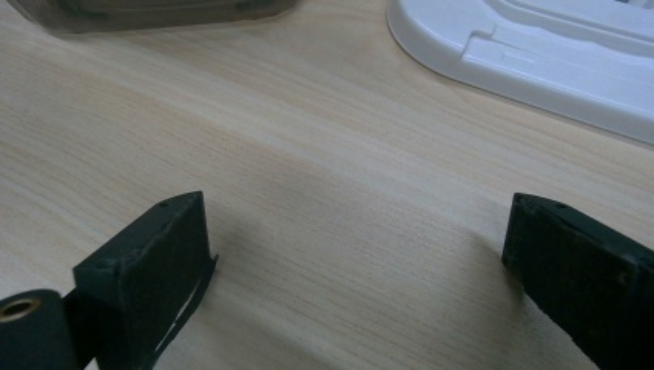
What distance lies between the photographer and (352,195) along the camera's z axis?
0.363 ft

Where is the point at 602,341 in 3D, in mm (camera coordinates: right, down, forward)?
(52, 30, 63)

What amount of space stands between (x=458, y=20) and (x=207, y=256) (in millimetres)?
129

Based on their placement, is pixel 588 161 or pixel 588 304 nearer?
pixel 588 304

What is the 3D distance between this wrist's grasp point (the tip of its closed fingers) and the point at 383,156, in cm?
2.2

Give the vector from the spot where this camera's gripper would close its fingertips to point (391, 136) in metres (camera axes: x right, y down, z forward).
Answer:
(0.015, -0.026, 0.010)

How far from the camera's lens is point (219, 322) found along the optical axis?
9.2cm

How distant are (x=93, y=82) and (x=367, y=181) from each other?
117mm

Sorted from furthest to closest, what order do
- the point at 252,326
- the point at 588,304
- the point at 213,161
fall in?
the point at 213,161
the point at 252,326
the point at 588,304

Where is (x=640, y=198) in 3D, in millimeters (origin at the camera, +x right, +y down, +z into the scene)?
(105, 4, 110)

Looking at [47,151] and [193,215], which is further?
[47,151]

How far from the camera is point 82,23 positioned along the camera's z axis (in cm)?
14.7

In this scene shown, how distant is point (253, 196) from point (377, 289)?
1.91 inches

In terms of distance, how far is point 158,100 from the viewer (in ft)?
0.425

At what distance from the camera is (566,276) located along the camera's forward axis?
0.230ft

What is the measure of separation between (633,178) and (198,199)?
140mm

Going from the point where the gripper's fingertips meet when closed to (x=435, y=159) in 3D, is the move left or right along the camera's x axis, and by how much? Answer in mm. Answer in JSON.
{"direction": "right", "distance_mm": 30}

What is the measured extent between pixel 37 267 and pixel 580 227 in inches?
5.60

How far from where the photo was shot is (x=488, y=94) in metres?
0.132

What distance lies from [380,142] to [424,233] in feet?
0.119

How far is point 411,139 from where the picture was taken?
12.1cm

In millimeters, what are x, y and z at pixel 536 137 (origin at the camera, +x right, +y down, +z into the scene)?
(77, -18, 122)

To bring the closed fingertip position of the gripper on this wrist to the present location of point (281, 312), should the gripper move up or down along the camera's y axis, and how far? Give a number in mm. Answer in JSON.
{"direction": "down", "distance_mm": 27}

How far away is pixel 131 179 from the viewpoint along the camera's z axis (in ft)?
0.371

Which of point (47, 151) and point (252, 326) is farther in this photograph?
point (47, 151)

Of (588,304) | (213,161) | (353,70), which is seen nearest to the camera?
(588,304)

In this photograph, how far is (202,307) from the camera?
94 mm
